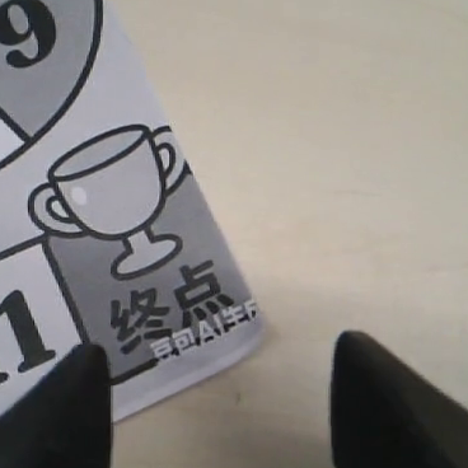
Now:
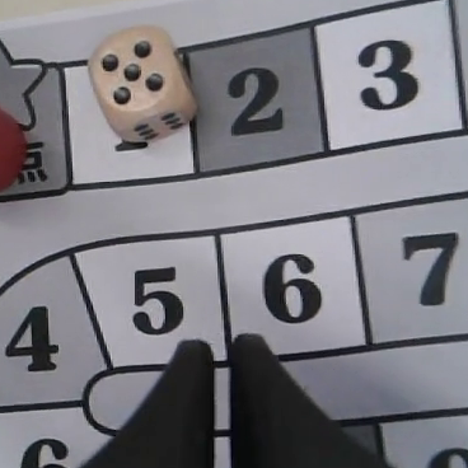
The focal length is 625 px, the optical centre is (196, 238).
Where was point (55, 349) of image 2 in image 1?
out of view
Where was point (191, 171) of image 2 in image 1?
out of view
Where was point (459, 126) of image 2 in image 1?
out of view
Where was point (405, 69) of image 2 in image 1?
out of view
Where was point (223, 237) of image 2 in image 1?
out of view
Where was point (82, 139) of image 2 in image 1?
out of view
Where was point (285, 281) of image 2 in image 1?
out of view
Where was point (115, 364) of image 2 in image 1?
out of view
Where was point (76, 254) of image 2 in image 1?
out of view
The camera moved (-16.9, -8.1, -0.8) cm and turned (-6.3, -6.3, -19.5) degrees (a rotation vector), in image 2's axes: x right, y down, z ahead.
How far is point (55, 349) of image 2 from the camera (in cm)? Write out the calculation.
Match in image 1: out of view, so can't triangulate
Depth by eye ≈ 22.8 cm
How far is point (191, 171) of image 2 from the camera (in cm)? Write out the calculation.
Match in image 1: out of view, so can't triangulate
Depth by eye ≈ 22.5 cm
